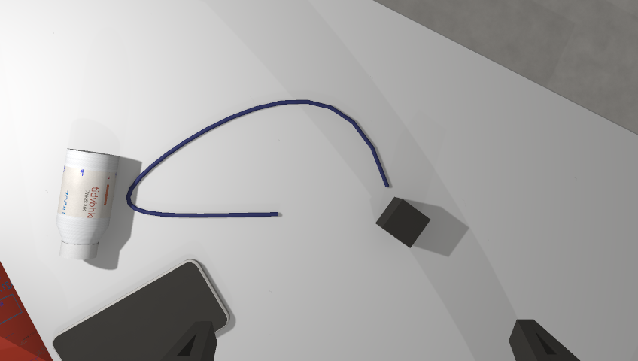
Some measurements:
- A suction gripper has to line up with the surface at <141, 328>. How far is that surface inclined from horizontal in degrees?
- 0°
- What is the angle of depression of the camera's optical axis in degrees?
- 86°
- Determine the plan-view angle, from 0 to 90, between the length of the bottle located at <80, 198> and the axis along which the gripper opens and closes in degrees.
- 80°
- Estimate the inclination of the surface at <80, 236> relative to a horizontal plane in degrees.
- 32°
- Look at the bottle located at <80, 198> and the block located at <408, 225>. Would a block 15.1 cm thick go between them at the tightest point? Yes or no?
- Yes
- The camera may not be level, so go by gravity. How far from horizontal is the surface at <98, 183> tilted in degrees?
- 43°
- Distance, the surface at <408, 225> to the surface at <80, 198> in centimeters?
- 29.2 cm
